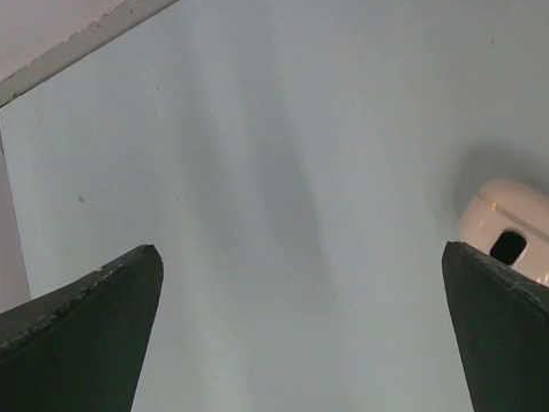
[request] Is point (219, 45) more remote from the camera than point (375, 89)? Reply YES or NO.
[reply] YES
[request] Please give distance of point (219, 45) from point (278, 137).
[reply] around 8.0cm
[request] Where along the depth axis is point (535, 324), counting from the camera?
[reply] around 8.6cm
